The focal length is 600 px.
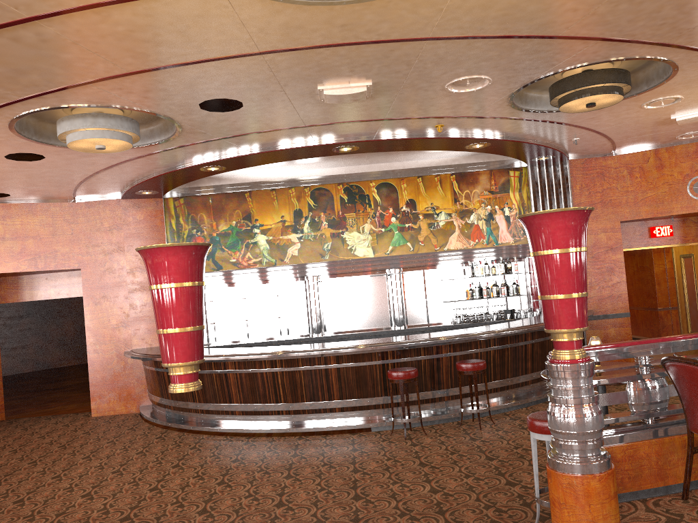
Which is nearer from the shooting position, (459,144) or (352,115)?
(352,115)

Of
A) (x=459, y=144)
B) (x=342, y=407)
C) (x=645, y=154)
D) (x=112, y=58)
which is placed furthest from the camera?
(x=645, y=154)

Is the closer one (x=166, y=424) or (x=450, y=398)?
(x=450, y=398)

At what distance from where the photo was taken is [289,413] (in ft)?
24.6

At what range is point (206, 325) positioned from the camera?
1048 centimetres

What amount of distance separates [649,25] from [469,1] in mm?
1728

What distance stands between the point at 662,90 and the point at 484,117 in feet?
6.34

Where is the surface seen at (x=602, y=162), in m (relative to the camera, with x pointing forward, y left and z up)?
(10.11, -4.24, 1.80)

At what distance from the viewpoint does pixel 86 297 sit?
1000 cm

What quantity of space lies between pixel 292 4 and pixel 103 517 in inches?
169

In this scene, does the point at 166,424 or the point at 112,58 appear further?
the point at 166,424

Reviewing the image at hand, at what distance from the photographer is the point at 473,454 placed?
5.92 meters

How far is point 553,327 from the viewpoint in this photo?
3.07 m

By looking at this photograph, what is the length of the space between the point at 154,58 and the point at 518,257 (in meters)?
7.34

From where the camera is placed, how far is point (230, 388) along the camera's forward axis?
25.5ft

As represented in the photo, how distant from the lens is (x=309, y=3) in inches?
155

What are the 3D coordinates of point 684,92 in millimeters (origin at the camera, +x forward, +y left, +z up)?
(6833, -3795, 2010)

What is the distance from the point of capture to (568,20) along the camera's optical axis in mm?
4591

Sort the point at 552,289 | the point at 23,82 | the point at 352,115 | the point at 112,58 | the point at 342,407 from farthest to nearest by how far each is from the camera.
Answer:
the point at 342,407
the point at 352,115
the point at 23,82
the point at 112,58
the point at 552,289

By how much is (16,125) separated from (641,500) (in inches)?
246

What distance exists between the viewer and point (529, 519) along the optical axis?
423cm

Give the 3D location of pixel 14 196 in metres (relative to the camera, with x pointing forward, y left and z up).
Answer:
(9.35, 5.17, 1.14)

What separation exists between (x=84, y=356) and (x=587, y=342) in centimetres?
1727
